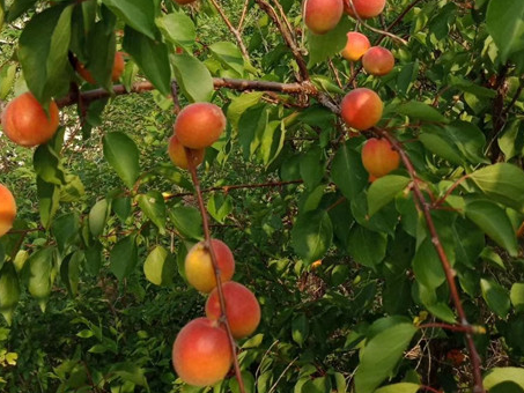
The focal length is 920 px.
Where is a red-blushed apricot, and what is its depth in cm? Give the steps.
Pixel: (201, 353)
Endpoints: (198, 386), (205, 317)
Size in pixels = sqrt((205 - 198)^2 + (386 - 317)^2) = 69 px
Actual size ≈ 3.9 cm
Depth = focal length * actual size / size in pixels = 920 * 3.9 / 69 = 52.0 cm
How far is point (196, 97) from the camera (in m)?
0.58
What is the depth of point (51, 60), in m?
0.49
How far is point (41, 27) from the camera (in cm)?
49.8
